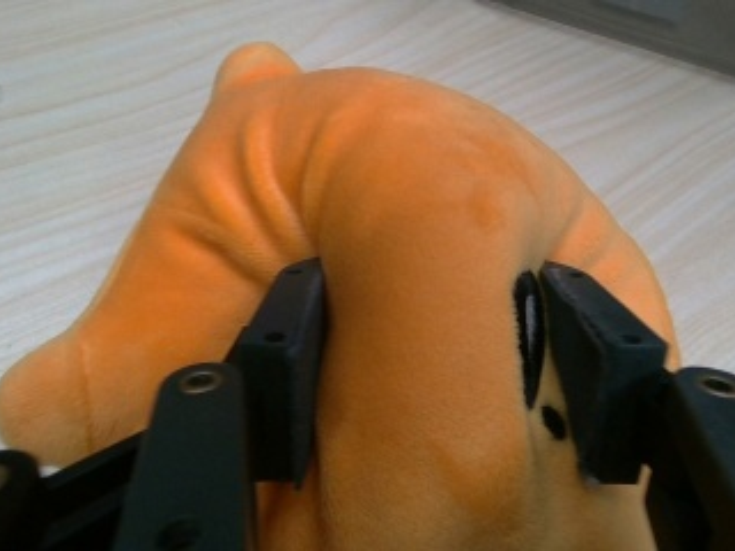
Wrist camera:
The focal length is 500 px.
The distance from the camera to the soft orange plush toy at [419, 207] is 97mm.
The actual distance between the soft orange plush toy at [419, 207] and the point at [398, 44] is close to 176mm.
In this image, the depth of the point at [398, 44] is roughly 242mm.
In camera coordinates, the point at [568, 359] has a depth of 85mm.
Looking through the camera, the point at [311, 159] is about 129mm away.
The range from the camera to the point at [667, 134] is 232mm.
The z-distance from the camera to the point at [632, 210] is 209mm.
From the viewpoint of this photo, the point at [242, 109] is 158mm away.
